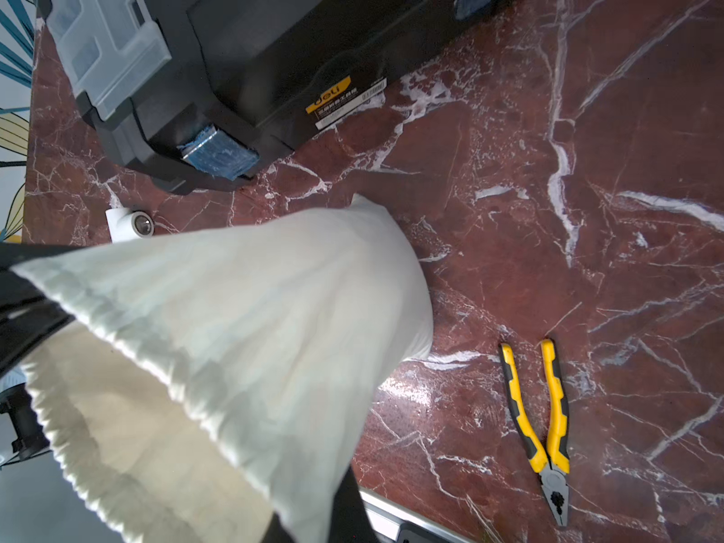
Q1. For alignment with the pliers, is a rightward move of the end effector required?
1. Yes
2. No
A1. 1

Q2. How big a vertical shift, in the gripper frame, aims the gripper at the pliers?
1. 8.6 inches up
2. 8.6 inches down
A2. 2

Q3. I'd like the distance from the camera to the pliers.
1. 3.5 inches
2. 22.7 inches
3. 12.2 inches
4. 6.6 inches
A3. 3

